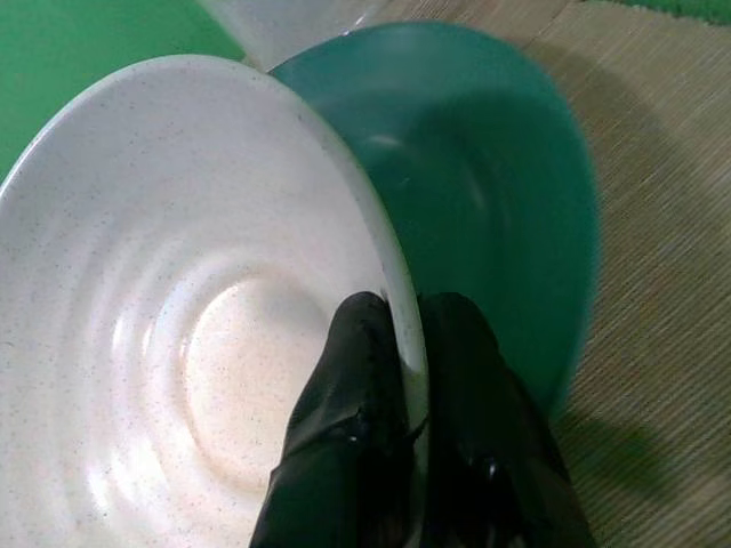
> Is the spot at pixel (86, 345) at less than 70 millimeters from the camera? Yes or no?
No
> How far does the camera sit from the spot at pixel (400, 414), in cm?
6.3 centimeters
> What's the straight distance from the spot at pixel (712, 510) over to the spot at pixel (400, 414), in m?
0.068 meters
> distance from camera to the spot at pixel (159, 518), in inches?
5.6 inches
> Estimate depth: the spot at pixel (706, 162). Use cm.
11.5 centimeters
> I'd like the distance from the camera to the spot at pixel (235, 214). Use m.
0.136 meters
